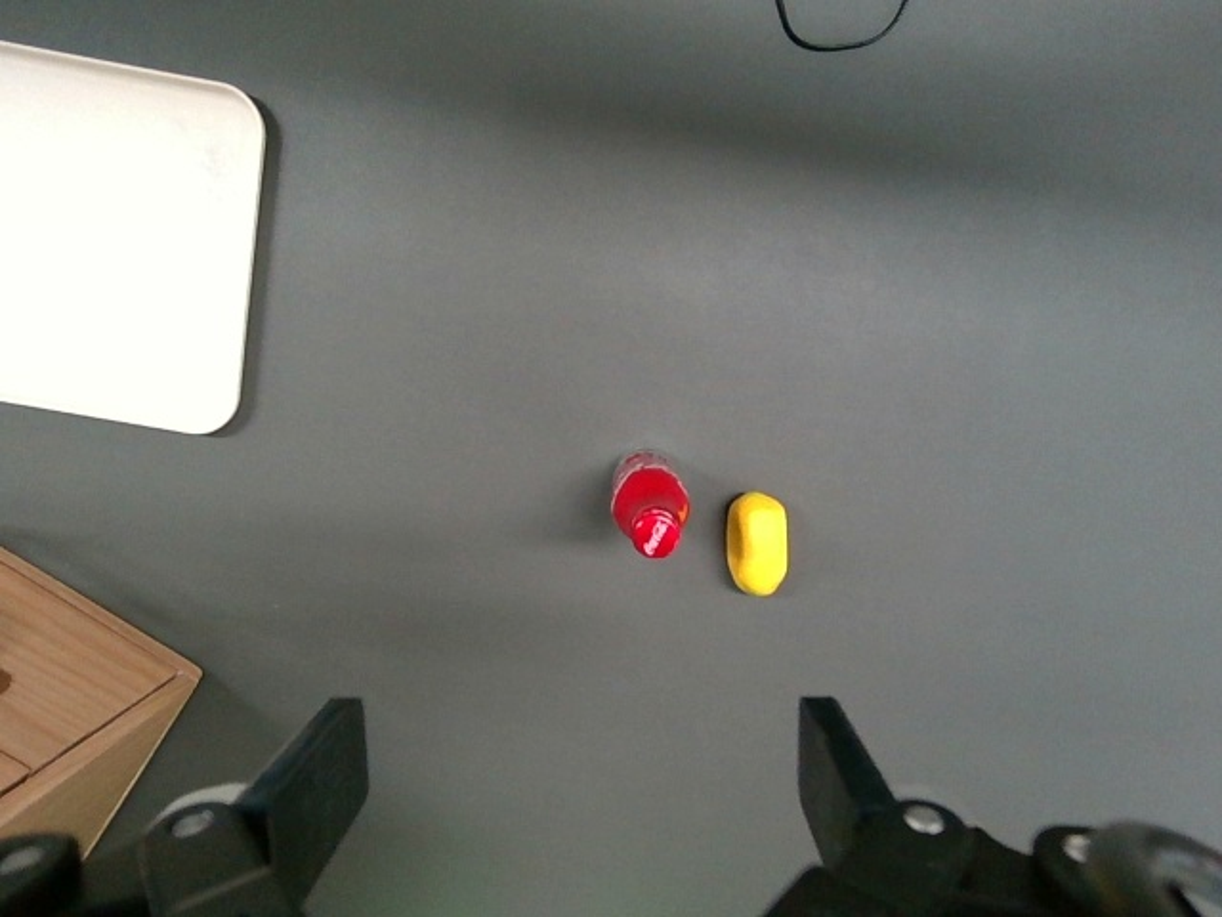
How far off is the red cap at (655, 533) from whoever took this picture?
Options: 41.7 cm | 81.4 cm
41.7 cm

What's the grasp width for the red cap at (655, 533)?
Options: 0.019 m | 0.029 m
0.029 m

